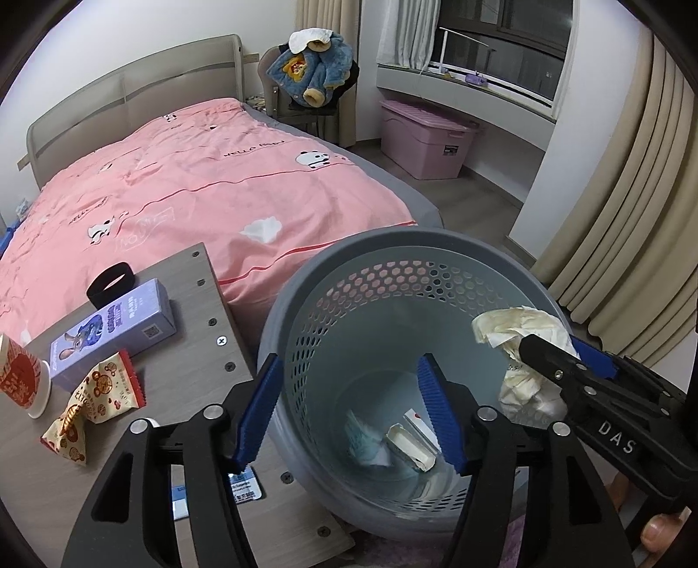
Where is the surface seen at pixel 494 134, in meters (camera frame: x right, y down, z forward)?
(1.047, -1.194, 1.483)

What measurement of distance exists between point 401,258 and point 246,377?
184 millimetres

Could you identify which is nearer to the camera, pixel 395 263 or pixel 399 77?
pixel 395 263

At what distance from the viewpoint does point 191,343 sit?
0.191 m

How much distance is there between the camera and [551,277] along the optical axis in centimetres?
102.2

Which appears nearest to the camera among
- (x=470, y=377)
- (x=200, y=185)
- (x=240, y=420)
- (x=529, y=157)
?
(x=240, y=420)

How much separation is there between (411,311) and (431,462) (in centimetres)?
21.9

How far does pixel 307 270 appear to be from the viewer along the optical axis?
8.27 inches

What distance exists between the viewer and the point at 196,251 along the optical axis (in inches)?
10.16

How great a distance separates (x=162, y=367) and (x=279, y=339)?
0.359 feet

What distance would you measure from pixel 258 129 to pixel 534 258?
1447mm

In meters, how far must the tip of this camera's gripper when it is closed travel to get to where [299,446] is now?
0.055

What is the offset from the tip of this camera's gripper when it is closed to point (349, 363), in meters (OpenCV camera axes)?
(-0.001, 0.051, 0.218)

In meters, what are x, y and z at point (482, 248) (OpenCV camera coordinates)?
(0.132, -0.050, 0.242)

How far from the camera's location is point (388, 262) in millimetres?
270

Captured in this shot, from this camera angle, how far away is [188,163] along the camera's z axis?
1.798ft

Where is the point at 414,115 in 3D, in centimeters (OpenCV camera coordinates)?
(42.2, -120.8, 143.9)

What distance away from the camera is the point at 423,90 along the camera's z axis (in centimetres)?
138.9

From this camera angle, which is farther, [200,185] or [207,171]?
[207,171]

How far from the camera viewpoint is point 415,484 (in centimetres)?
29.1

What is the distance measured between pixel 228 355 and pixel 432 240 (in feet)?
0.701

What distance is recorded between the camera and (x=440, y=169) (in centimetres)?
168.1

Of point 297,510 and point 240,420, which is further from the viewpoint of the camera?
point 297,510

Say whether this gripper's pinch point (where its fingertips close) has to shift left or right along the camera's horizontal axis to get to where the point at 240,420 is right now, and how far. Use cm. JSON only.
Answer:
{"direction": "left", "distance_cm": 3.3}

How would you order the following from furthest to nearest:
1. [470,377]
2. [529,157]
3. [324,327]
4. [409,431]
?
[529,157] > [409,431] > [470,377] > [324,327]

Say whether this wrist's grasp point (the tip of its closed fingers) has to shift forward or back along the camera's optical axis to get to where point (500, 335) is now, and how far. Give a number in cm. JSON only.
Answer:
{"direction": "forward", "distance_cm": 1.9}

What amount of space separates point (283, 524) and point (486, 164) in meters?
2.235
